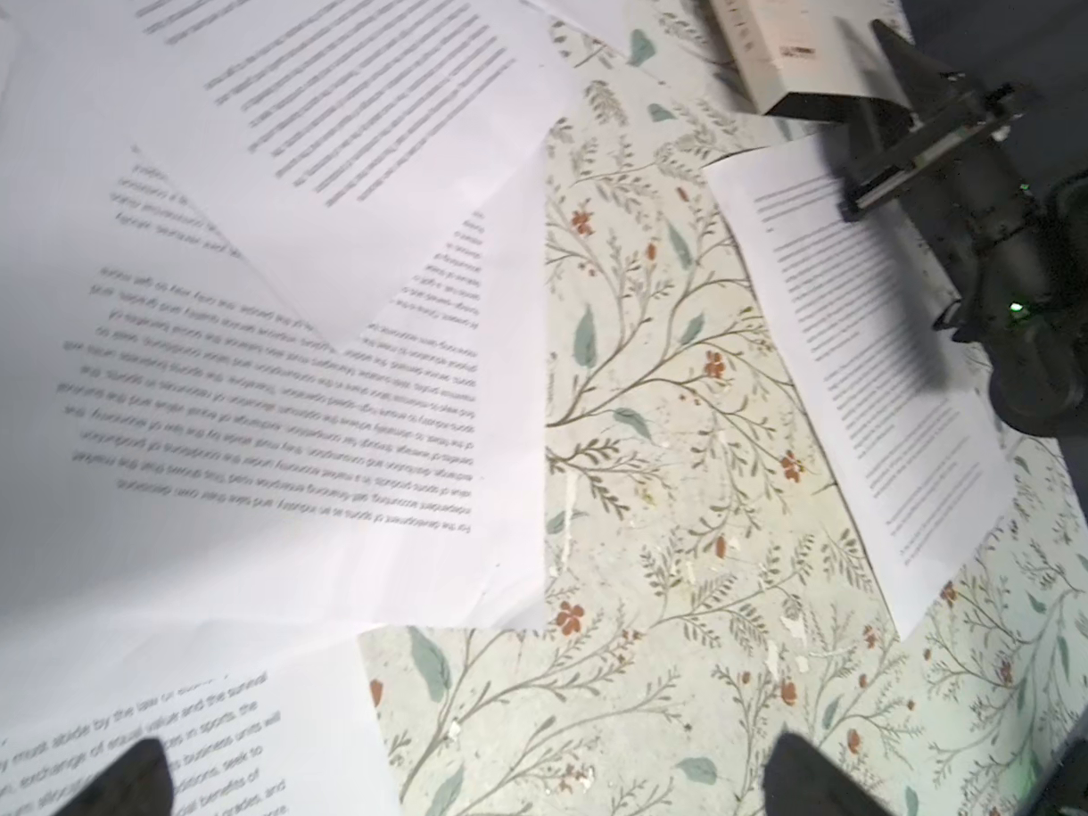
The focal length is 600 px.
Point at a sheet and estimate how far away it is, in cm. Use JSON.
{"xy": [902, 420], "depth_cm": 41.6}
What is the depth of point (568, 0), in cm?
33.5
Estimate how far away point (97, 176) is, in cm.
20.3
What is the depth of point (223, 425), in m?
0.203
